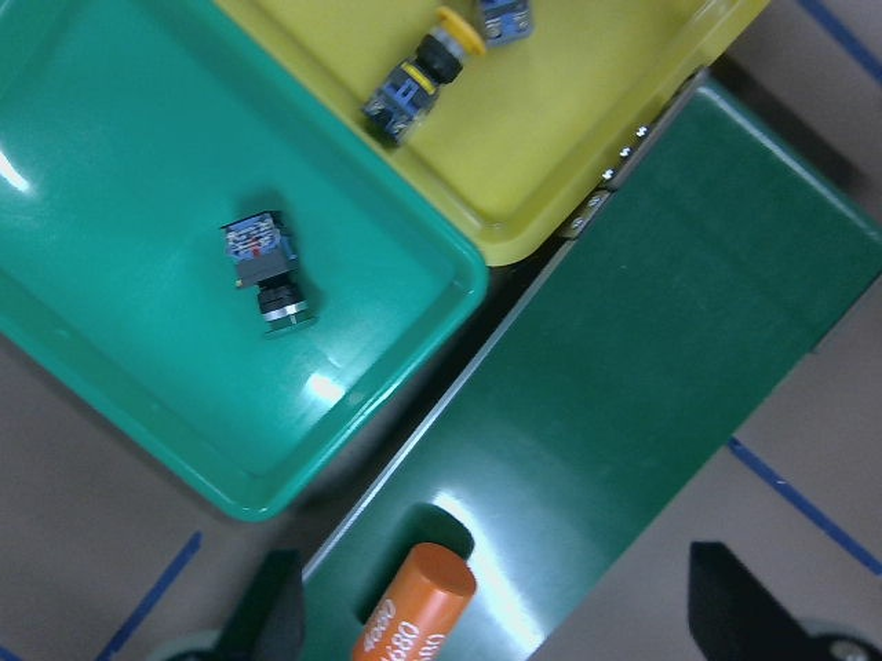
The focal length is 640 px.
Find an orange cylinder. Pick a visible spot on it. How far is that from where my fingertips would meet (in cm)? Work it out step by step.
Where the fingertips would meet: pixel (490, 561), depth ~ 16.0 cm
Orange cylinder: pixel (415, 616), depth ~ 38.5 cm
Ahead = object depth - fingertip depth = 38.5 - 16.0 = 22.5 cm
Right of the fingertips ~ -2.9 cm
Down from the fingertips ~ 11.4 cm
Straight-line distance = sqrt(ahead**2 + right**2 + down**2) = sqrt(22.5**2 + (-2.9)**2 + 11.4**2) = 25.4 cm
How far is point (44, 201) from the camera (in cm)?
42.1
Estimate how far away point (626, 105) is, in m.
0.396
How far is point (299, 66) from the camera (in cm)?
38.7
